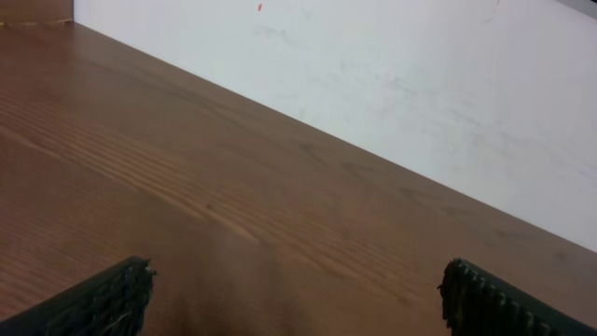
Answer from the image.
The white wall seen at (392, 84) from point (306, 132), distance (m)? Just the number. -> 0.181
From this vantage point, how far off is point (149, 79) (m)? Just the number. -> 0.520
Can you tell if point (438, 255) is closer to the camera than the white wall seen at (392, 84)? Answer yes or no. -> Yes
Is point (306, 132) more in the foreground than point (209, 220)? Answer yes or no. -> No
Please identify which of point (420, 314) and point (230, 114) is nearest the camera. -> point (420, 314)
